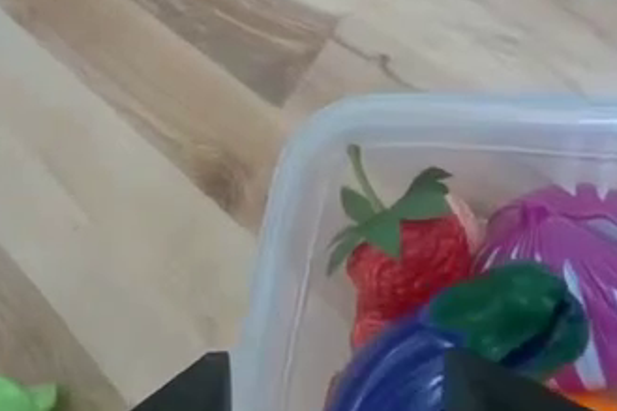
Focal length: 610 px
If the camera swivels sideways, in which direction, left or right, does the purple toy eggplant get centred before it is lost?
=> right
Which way should the wrist camera pan, left or right, to push the purple toy eggplant out of the image soonest?
=> left
